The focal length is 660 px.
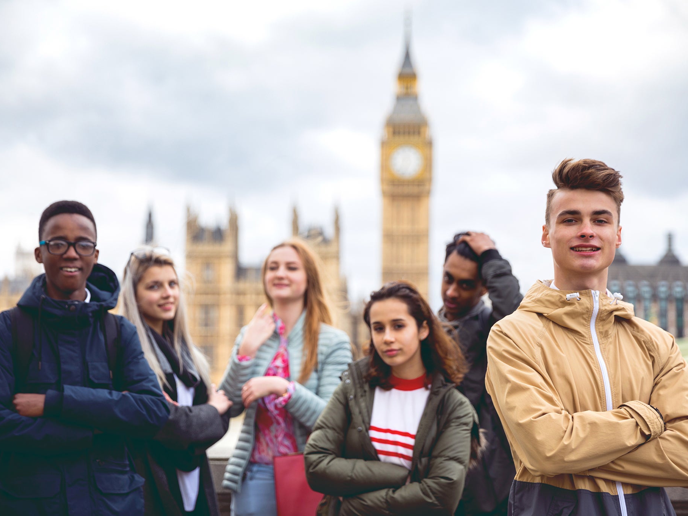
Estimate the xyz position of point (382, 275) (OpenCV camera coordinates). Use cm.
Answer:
(241, 106, 4110)

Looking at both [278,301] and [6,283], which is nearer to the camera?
[278,301]

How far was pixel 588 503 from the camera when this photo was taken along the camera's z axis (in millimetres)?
1405

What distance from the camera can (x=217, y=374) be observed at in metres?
31.0

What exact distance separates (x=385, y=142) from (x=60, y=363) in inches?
1570

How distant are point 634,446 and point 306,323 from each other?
1.56 meters

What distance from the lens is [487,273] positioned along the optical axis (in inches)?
90.1

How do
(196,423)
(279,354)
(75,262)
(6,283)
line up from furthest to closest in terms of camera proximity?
1. (6,283)
2. (279,354)
3. (196,423)
4. (75,262)

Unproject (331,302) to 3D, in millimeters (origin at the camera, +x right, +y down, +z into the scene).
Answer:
(-53, 193, 2851)

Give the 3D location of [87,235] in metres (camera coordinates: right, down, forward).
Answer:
(-0.74, -0.06, 1.91)

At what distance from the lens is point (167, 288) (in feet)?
8.35

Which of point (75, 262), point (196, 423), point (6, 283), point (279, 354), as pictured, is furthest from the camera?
point (6, 283)

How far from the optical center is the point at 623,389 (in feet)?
4.84

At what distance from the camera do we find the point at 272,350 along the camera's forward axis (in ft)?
8.71

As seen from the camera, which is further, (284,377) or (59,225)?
(284,377)

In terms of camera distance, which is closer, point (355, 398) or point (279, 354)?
point (355, 398)

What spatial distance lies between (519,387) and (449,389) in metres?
0.59

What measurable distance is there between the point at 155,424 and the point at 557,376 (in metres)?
1.11

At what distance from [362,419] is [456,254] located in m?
0.76

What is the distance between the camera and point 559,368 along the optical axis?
1489 millimetres

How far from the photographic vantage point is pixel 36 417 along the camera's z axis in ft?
5.65

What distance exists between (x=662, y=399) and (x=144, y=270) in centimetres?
188

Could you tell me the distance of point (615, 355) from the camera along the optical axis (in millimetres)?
1501
